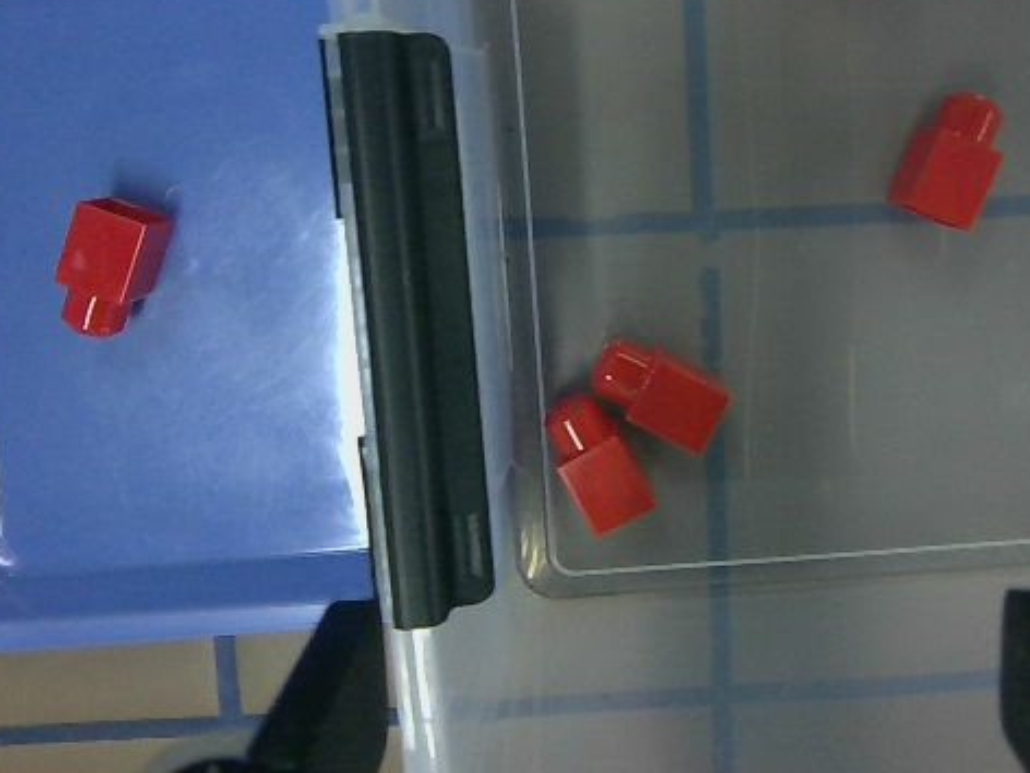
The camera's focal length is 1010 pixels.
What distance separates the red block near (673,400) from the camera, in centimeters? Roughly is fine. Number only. 43
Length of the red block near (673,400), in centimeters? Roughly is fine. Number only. 6
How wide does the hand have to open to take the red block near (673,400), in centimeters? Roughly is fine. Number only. 3
